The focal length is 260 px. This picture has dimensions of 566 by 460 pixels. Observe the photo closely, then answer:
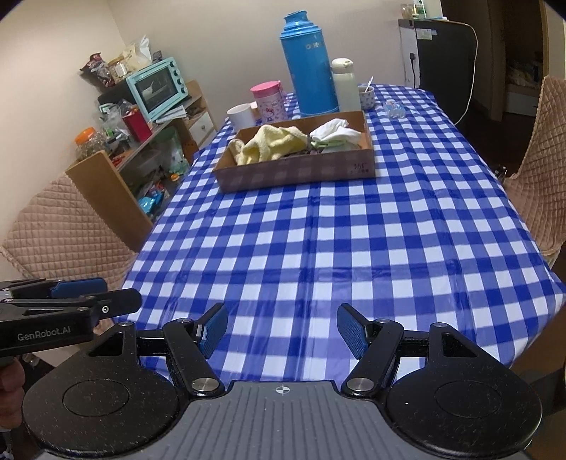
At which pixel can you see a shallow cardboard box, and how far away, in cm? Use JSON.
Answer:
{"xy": [297, 173], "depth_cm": 52.1}

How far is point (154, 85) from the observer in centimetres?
115.0

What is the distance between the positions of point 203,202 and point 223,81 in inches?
46.87

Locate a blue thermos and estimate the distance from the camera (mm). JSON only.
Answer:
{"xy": [311, 60], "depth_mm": 611}

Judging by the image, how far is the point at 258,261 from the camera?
428 mm

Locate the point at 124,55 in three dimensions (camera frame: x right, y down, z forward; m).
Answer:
(-0.844, -1.015, 0.948)

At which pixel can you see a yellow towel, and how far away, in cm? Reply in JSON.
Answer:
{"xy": [272, 143], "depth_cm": 54.7}

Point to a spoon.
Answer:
[369, 83]

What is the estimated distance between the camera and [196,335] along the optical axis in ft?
0.29

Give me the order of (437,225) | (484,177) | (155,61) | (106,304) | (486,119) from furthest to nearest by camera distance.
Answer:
(486,119) > (155,61) > (484,177) > (437,225) > (106,304)

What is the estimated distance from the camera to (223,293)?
40.1 centimetres

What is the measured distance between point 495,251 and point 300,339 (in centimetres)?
32.8

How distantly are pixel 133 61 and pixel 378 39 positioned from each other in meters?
1.30

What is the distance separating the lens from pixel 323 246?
41.4cm

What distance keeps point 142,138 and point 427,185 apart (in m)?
1.17

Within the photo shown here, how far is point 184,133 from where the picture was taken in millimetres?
1330

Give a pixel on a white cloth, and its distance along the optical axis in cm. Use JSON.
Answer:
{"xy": [334, 133], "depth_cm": 51.3}

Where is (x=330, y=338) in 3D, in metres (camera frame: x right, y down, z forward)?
(0.061, 0.116, 0.312)

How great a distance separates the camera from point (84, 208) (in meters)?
0.88

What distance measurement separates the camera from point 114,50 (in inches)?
41.98

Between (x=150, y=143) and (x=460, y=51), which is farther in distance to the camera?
(x=150, y=143)
